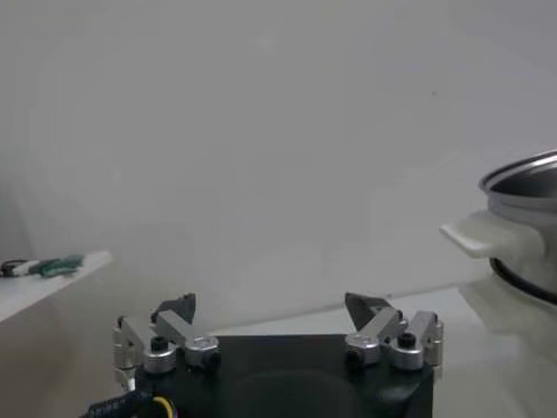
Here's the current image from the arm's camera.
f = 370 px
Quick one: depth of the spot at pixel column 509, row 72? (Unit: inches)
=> Approximately 23.5 inches.
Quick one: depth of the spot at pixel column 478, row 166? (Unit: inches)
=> Approximately 24.6 inches.
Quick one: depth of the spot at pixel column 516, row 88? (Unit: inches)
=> Approximately 23.7 inches.
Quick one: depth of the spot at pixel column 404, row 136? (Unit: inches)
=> Approximately 24.7 inches.
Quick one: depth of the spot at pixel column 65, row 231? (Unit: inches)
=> Approximately 27.7 inches.
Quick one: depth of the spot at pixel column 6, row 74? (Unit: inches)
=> Approximately 26.1 inches.
